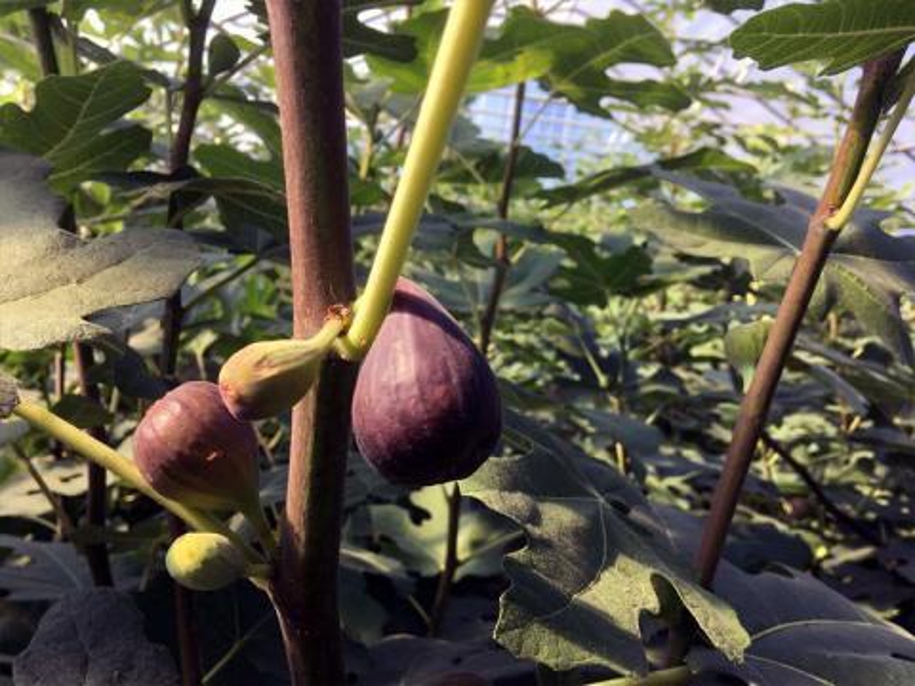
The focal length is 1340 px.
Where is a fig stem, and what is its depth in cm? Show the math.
Position in the image: (124, 471)
Opposite edges: (20, 403), (262, 559)
Apparent size = sqrt((262 - 20)**2 + (559 - 403)**2) = 288 px
True size ~ 10.5 cm
Depth = focal length * true size / apparent size = 1340 * 10.5 / 288 = 48.9 cm
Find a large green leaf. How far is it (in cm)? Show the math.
Position in the image: (586, 559)
Opposite edges: (502, 460), (731, 658)
Apparent size = sqrt((731 - 502)**2 + (658 - 460)**2) = 303 px
True size ~ 13.0 cm
Depth = focal length * true size / apparent size = 1340 * 13.0 / 303 = 57.5 cm
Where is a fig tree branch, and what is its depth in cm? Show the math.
Position in the image: (792, 309)
Opposite edges: (700, 580), (883, 58)
Apparent size = sqrt((883 - 700)**2 + (580 - 58)**2) = 553 px
True size ~ 25.8 cm
Depth = focal length * true size / apparent size = 1340 * 25.8 / 553 = 62.5 cm
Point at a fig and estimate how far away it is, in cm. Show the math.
Position in the image: (424, 395)
Opposite edges: (412, 282), (433, 483)
Apparent size = sqrt((433 - 412)**2 + (483 - 282)**2) = 202 px
True size ~ 6.7 cm
Depth = focal length * true size / apparent size = 1340 * 6.7 / 202 = 44.4 cm
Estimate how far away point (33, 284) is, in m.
0.525
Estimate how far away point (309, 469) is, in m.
0.461
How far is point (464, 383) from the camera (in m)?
0.447
